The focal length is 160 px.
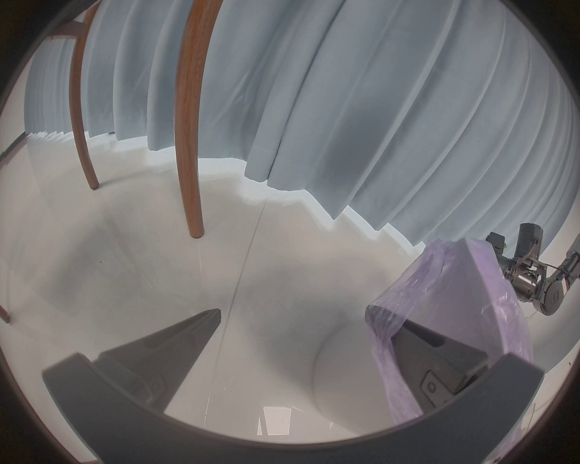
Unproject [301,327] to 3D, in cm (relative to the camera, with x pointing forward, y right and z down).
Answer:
(23.8, 1.9, 15.8)

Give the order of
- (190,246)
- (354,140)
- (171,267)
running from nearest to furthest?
(171,267), (190,246), (354,140)

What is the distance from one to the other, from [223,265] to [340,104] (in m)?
0.430

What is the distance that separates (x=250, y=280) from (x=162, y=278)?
0.487 feet

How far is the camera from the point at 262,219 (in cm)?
36.7

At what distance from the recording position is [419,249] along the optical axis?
60.0cm

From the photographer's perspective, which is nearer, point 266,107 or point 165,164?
point 266,107

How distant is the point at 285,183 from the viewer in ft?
1.358

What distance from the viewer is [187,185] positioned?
184mm

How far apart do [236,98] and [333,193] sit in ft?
1.157

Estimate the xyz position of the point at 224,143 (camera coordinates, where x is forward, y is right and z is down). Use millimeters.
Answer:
(383, -186, -252)

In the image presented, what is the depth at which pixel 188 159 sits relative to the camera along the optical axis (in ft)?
0.519

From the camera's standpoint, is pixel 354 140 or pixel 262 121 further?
pixel 354 140

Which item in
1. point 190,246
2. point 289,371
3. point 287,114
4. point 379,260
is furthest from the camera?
point 379,260

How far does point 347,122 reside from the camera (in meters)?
0.324

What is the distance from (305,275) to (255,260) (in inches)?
4.10

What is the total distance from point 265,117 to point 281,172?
140mm

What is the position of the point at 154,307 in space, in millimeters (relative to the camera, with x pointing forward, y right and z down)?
(168, -199, 109)

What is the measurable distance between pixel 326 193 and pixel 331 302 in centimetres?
28.7

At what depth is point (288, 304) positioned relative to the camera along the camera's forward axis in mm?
258

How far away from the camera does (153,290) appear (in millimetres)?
182

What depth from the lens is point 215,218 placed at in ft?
1.036
